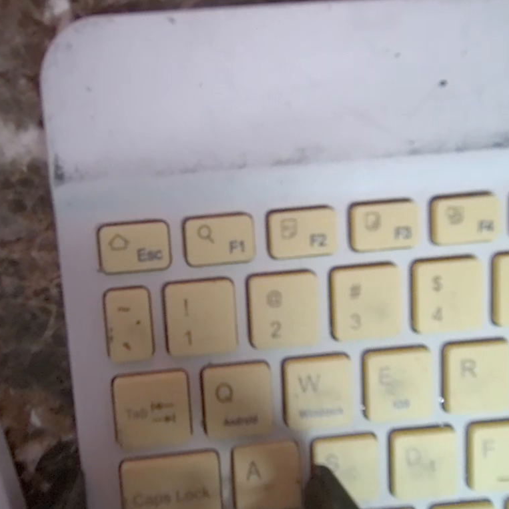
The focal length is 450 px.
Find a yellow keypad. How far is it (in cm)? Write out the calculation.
Pixel: (384, 223)
Endpoints: (350, 228), (419, 223)
Size in the image = sqrt((419 - 350)^2 + (228 - 223)^2) = 69 px
True size: about 1.4 cm
Distance = focal length * true size / size in the image = 450 * 1.4 / 69 = 9.1 cm
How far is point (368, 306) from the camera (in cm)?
8.8
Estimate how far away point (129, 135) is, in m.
0.08
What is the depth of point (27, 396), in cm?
9.3
